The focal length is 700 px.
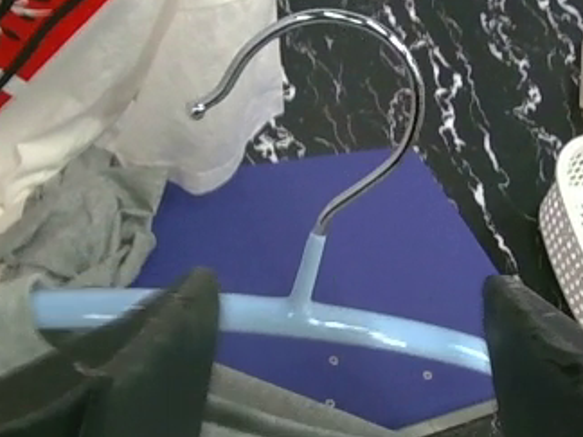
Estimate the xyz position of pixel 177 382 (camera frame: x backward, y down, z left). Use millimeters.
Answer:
(-122, 28, 19)

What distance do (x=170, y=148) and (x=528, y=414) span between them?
451mm

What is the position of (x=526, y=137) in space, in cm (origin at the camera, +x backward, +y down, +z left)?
(-80.1, -9.5, -27.7)

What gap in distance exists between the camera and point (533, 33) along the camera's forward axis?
0.904 m

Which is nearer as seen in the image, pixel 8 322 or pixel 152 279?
pixel 8 322

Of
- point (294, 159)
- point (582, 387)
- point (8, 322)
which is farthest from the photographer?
point (294, 159)

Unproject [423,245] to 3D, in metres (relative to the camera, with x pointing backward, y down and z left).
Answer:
(-0.629, 0.024, -0.120)

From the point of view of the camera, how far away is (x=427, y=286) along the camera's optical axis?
0.597 meters

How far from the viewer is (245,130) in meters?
0.567

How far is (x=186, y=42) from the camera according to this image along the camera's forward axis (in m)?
0.450

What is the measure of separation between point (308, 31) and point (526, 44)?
0.302 metres

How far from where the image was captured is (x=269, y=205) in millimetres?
631

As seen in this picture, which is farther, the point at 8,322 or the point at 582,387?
the point at 8,322

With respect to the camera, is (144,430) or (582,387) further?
(144,430)

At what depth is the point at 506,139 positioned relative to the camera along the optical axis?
2.596ft

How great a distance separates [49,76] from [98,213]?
0.108 metres

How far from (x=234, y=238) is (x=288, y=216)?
0.179ft

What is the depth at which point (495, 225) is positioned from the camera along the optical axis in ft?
2.372

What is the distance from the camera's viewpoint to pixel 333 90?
30.05 inches

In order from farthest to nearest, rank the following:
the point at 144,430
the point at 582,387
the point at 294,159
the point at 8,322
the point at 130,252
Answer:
the point at 294,159, the point at 130,252, the point at 8,322, the point at 144,430, the point at 582,387

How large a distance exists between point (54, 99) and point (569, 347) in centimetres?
46.4

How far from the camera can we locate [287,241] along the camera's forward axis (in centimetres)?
60.6

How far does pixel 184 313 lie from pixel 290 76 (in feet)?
2.148
